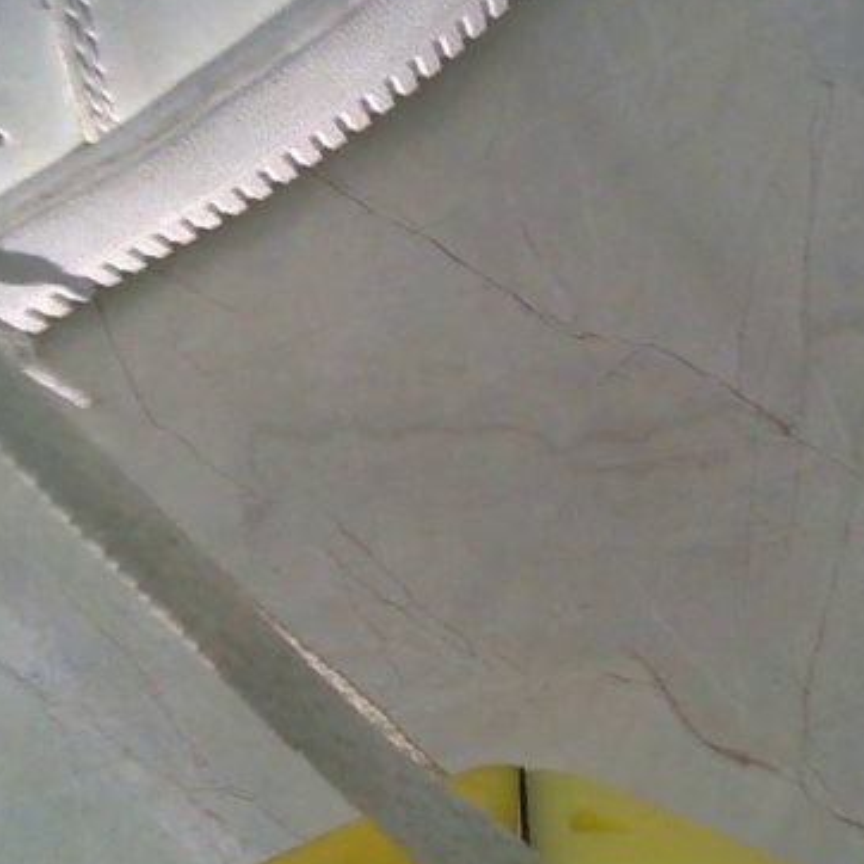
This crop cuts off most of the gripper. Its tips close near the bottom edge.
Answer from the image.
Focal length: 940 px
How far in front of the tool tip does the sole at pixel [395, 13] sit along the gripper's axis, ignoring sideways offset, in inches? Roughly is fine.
around 3 inches

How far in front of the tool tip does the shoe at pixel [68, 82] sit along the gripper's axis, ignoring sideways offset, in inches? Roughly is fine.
around 2 inches

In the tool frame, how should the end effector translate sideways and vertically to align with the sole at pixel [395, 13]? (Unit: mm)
left 18 millimetres, up 72 millimetres

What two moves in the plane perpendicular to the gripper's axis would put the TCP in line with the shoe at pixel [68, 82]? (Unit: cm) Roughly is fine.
left 6 centimetres, up 6 centimetres

